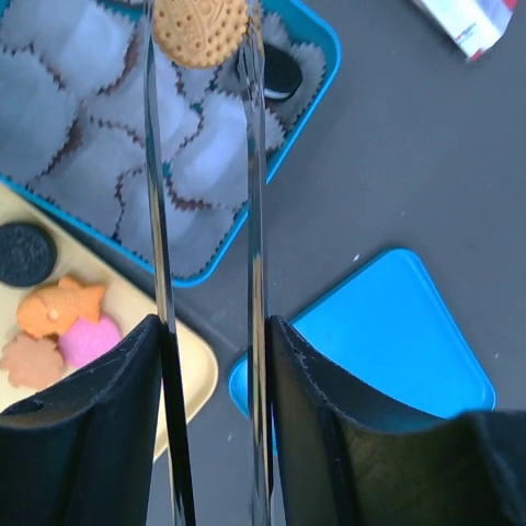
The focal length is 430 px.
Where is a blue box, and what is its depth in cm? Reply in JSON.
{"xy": [305, 24], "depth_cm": 26.5}
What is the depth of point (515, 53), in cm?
33.9
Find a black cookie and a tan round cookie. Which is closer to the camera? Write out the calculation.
Black cookie: pixel (20, 252), depth ≈ 28.5 cm
Tan round cookie: pixel (197, 33), depth ≈ 13.8 cm
Comparison: 13.8 < 28.5
Closer to the camera: tan round cookie
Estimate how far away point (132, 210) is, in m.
0.285
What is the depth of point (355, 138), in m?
0.329
